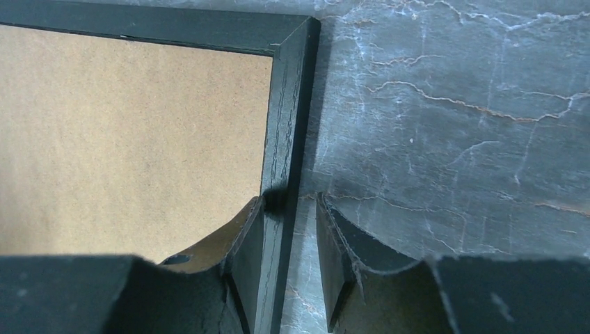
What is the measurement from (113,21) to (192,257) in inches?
6.09

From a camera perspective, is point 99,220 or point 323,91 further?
point 99,220

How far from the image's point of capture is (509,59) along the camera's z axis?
0.11 meters

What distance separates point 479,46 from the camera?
11.4 centimetres

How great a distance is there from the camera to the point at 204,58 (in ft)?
0.49

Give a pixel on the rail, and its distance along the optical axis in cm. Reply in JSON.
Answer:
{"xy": [285, 118], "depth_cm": 13.8}

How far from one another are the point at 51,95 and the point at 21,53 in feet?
0.12

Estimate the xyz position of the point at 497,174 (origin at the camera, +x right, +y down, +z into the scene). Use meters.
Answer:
(0.084, 0.003, 0.122)

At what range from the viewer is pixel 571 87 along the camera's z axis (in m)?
0.11

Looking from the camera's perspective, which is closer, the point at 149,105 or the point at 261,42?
the point at 261,42

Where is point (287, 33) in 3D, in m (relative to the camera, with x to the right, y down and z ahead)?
(-0.002, -0.058, 0.129)

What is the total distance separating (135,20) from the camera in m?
0.16

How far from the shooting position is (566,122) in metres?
0.11

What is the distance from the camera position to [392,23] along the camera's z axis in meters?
0.12

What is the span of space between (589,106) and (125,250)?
10.42 inches

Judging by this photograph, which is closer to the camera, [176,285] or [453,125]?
[176,285]

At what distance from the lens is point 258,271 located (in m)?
0.12

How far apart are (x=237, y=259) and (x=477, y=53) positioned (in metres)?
0.12
